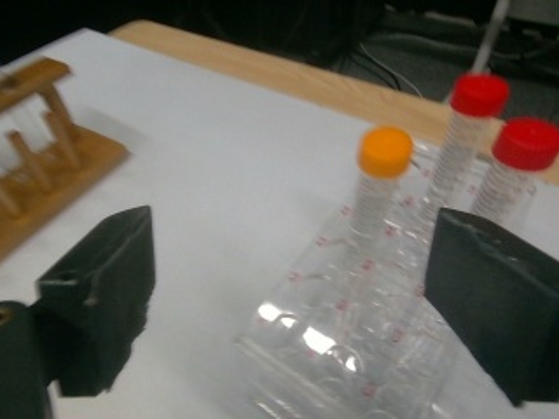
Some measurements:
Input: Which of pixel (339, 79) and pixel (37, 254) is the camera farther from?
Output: pixel (339, 79)
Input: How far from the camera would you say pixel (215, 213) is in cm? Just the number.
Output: 29.3
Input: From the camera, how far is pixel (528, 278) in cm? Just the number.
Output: 6.7
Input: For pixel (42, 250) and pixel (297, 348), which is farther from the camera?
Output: pixel (42, 250)
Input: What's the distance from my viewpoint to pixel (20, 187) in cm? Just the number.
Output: 29.6
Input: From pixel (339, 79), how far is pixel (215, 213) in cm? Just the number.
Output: 25.9
